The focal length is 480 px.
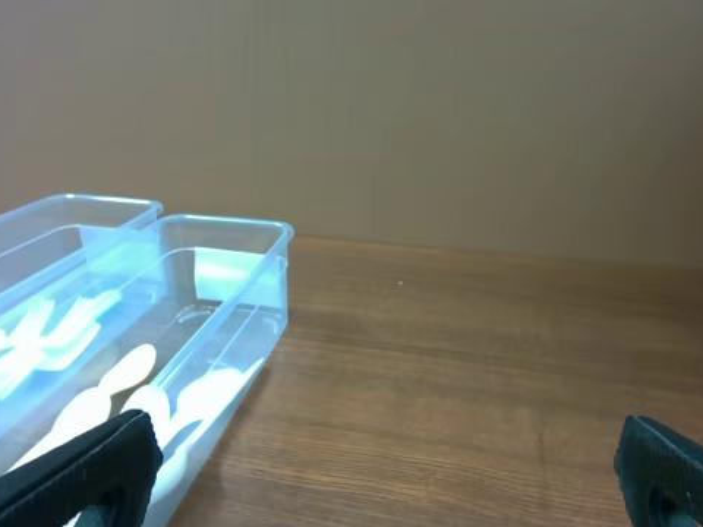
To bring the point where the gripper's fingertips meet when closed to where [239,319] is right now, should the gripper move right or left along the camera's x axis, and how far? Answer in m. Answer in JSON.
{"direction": "left", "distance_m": 0.087}

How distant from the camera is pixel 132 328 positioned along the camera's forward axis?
0.466m

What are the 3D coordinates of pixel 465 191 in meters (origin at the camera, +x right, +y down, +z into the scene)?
(0.144, -0.091, 0.589)

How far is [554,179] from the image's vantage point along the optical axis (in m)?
0.559

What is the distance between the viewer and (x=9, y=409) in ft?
1.168

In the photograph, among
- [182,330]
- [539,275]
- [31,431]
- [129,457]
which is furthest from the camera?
[539,275]

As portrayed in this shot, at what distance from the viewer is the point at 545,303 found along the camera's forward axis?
0.501 metres

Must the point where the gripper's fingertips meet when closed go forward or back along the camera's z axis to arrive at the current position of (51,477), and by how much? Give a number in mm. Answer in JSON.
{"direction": "back", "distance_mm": 25}

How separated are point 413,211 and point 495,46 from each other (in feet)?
0.710

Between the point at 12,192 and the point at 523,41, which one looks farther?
the point at 12,192

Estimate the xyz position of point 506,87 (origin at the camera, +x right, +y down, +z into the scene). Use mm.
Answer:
(175, -199, 522)

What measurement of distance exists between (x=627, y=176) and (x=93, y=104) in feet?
2.228

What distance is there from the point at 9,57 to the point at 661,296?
33.45 inches

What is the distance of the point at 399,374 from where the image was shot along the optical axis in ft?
1.323

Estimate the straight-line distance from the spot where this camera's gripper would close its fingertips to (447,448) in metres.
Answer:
0.260

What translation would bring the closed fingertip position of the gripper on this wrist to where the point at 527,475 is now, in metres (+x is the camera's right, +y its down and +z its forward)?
(0.111, 0.107, 0.213)

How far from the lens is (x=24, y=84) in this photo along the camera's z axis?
0.647 m

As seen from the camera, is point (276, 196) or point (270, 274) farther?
point (276, 196)

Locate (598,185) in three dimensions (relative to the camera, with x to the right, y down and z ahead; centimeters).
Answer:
(29.8, -9.5, 55.0)

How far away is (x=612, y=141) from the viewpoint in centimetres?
52.4

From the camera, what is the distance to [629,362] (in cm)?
40.9

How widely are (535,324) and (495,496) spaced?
0.215 m

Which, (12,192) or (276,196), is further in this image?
(12,192)

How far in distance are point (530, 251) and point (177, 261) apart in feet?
1.395

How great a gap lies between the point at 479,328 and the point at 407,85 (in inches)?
11.38

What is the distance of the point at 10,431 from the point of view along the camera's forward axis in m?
0.355

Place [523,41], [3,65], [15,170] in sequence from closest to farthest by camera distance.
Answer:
[523,41] → [3,65] → [15,170]
